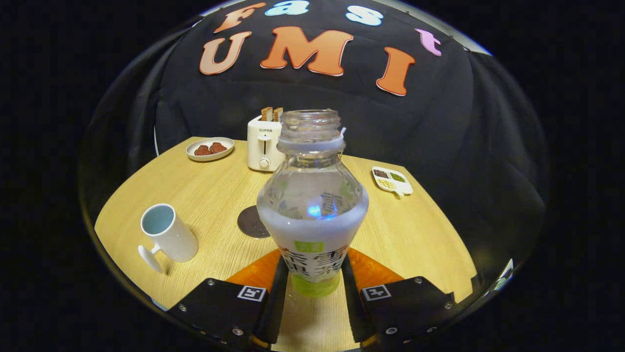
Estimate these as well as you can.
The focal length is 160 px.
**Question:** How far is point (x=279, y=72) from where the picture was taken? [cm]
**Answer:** I'd estimate 50.8 centimeters.

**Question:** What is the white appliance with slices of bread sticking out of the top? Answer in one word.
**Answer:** Toaster

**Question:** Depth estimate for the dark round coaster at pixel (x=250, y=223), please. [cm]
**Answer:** 26.0 centimeters or so.

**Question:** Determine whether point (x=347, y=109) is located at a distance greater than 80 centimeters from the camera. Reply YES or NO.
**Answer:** NO

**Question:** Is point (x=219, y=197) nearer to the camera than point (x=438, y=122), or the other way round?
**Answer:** Point (x=219, y=197) is closest.

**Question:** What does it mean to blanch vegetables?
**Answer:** Boil briefly, then chill in ice water.

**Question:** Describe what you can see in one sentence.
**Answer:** A gripper holds a clear, open bottle over a light wooden table with a mug, a toaster and some dishes, in front of a dark curtain decorated with colourful letters.

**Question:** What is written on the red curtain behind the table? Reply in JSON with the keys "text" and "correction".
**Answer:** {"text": "Fast UMI", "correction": "The curtain is black, not red."}

